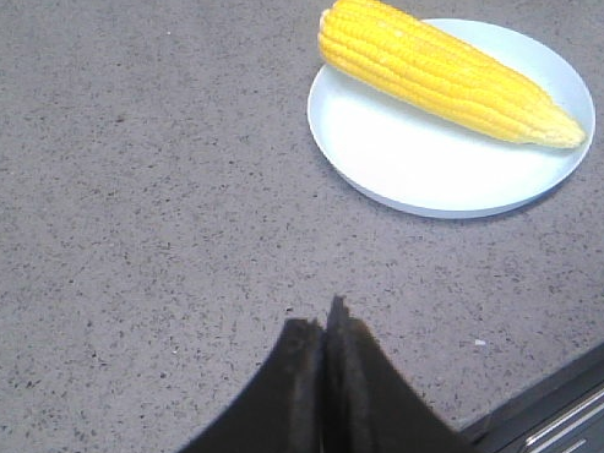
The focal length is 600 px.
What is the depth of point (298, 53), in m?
0.455
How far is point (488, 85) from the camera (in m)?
0.363
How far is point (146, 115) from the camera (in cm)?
42.3
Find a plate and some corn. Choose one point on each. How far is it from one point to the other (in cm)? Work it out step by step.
Plate: at (418, 163), depth ≈ 37.8 cm
Corn: at (404, 56), depth ≈ 37.5 cm
Offset across the image ≈ 6.7 cm
Depth offset = 37.8 - 37.5 = 0.3 cm
Total distance = √(offset across the image² + depth offset²) = √(6.7² + 0.3²) = 6.7 cm
